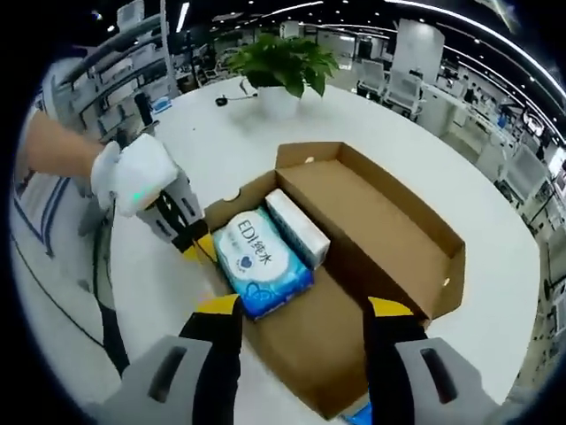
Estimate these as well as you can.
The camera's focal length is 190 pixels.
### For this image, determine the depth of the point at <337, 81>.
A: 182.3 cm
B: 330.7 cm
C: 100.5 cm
B

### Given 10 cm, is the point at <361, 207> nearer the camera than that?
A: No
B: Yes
A

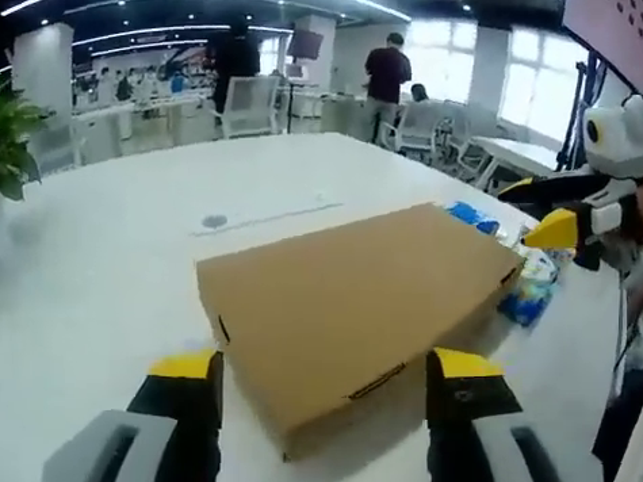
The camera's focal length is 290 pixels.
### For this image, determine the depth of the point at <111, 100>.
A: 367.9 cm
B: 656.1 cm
A

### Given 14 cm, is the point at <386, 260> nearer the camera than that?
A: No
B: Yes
A

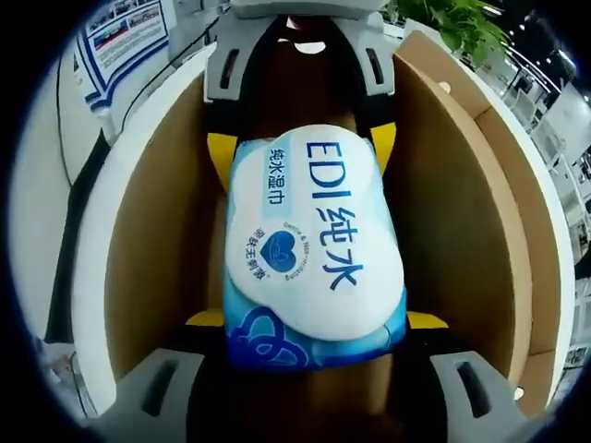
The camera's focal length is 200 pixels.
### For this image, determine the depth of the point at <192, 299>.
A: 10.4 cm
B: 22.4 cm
A

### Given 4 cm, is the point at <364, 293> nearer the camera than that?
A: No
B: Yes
A

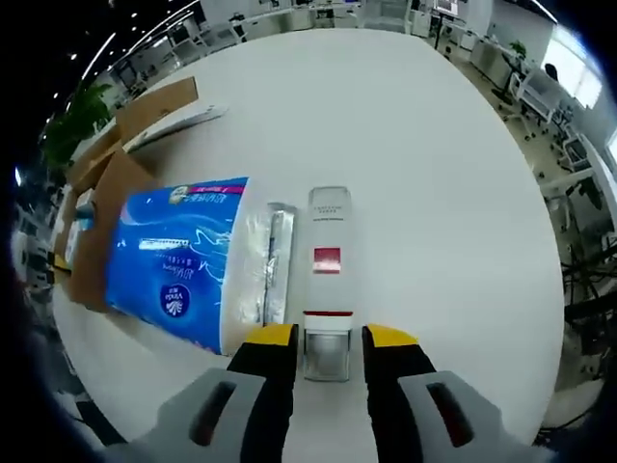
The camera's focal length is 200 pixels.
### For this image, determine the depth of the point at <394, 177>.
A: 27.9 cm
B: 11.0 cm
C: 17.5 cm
C

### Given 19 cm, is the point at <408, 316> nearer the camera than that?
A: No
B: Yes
B

